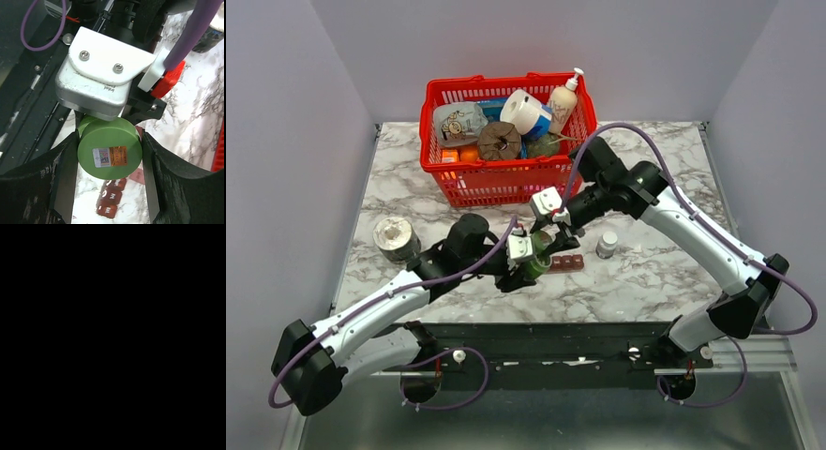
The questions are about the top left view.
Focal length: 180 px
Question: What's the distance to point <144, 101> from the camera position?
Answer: About 106mm from the camera.

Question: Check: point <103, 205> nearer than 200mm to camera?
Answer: No

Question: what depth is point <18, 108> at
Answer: Around 407mm.

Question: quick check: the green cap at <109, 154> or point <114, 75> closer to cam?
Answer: Looks like point <114, 75>.

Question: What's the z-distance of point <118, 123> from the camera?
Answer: 138mm or so.

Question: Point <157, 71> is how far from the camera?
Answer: Around 89mm.

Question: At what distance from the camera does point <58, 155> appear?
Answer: Looks like 98mm.

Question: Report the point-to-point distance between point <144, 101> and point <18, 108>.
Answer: I get 375mm.

